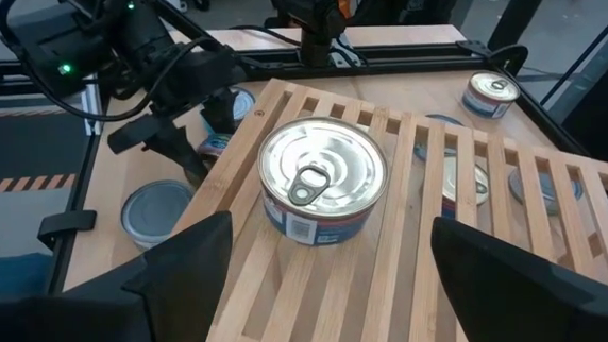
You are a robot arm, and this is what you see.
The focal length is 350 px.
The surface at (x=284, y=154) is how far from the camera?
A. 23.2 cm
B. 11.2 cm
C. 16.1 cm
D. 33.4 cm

A.

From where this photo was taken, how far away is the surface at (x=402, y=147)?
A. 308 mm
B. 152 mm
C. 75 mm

A.

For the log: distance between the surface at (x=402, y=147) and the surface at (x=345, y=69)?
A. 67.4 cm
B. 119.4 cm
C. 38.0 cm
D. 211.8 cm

C.

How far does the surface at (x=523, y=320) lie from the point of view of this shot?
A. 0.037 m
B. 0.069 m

B.

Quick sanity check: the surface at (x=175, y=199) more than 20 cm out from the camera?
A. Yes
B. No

A.

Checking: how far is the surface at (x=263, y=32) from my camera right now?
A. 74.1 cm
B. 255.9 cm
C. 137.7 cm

A.

